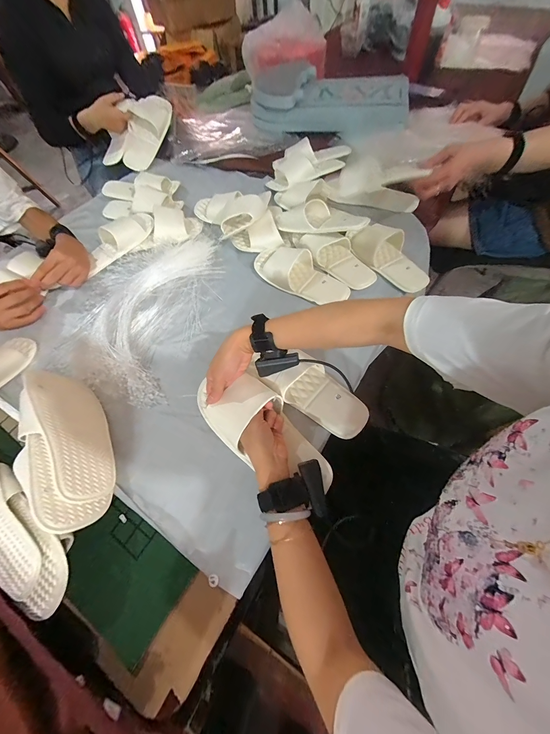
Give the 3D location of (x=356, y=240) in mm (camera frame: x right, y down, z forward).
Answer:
(198, -305, 652)

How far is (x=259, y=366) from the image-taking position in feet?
1.427

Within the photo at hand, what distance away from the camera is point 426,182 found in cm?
58.2

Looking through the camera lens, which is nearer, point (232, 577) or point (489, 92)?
point (232, 577)

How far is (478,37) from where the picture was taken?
1278mm

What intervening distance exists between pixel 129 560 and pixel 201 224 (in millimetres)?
757

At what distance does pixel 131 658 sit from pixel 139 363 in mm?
420

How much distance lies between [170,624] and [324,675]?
214mm

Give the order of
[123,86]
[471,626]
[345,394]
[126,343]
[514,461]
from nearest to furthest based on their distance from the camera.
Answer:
[471,626] → [514,461] → [345,394] → [126,343] → [123,86]

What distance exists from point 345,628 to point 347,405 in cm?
27.9

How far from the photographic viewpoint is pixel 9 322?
572 millimetres

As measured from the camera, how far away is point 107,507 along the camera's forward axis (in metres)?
0.396

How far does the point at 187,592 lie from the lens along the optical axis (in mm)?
367

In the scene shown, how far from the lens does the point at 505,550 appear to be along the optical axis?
20.8cm

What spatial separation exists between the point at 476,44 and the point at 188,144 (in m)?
1.453

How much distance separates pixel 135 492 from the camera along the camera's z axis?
1.383 feet

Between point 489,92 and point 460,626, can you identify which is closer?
point 460,626

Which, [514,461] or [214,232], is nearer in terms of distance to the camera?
[514,461]

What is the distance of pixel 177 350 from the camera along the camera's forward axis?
0.551 meters

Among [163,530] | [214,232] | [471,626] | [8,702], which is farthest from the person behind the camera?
[214,232]

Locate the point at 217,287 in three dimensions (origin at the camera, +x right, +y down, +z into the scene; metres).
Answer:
(-0.132, -0.183, 0.619)

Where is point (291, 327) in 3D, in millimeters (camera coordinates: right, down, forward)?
(23, -55, 376)

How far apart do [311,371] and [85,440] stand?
38.3cm
